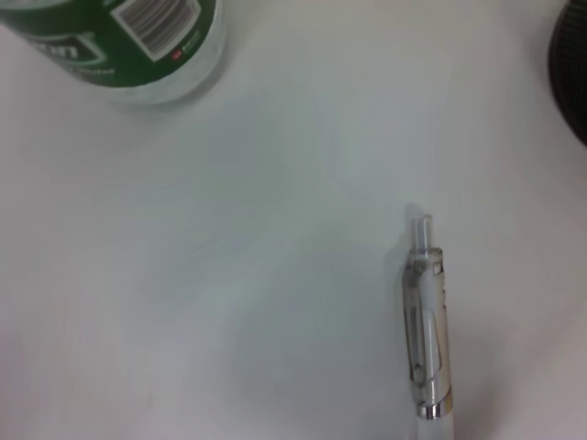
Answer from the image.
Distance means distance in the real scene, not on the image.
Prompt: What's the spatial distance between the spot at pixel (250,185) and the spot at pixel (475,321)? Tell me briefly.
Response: About 3.5in apart.

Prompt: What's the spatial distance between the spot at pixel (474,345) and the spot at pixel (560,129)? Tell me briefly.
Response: About 3.1in apart.

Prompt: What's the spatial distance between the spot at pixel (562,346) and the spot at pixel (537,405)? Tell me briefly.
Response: About 0.8in apart.

